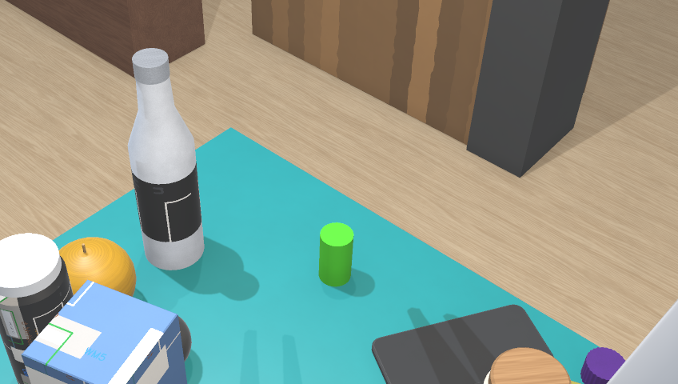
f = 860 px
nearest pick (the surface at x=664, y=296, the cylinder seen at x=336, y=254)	The cylinder seen at x=336, y=254
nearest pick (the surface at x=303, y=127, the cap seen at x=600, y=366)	The cap seen at x=600, y=366
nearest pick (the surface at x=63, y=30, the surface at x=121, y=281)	The surface at x=121, y=281
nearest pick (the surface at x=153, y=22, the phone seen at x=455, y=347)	The phone seen at x=455, y=347
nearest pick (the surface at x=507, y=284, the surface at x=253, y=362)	The surface at x=253, y=362
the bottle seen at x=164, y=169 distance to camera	30.4 inches
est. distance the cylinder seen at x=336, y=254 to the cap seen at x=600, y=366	10.2 inches
